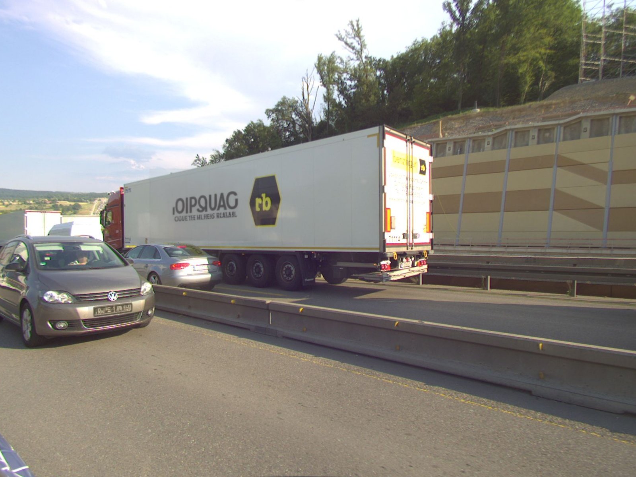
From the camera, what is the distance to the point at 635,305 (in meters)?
8.48

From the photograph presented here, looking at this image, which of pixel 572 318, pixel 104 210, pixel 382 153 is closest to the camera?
pixel 572 318

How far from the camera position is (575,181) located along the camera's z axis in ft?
145

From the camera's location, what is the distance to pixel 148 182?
16137 millimetres

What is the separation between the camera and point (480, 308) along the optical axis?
825cm

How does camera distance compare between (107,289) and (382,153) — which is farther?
(382,153)

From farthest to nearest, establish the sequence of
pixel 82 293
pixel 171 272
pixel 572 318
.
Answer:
pixel 171 272
pixel 572 318
pixel 82 293

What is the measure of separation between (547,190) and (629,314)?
43422 mm

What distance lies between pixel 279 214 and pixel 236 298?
263 cm

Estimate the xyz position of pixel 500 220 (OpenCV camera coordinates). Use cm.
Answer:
(2163, -203, 4810)

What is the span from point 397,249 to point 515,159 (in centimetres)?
4502

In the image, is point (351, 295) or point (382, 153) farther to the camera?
point (351, 295)

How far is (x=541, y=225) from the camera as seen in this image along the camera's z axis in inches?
1791

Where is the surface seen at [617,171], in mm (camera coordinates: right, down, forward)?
(30772, -6660, 42123)

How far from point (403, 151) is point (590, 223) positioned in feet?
139

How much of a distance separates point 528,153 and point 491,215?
26.3ft

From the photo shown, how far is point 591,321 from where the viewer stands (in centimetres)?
699

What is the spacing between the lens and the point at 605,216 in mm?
42144

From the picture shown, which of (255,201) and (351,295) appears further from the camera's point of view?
(255,201)

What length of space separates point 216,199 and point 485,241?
42787 millimetres

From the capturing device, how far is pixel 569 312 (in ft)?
25.5

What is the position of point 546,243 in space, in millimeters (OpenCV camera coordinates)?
(23195, 452, 41296)

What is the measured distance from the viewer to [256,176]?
11848 mm
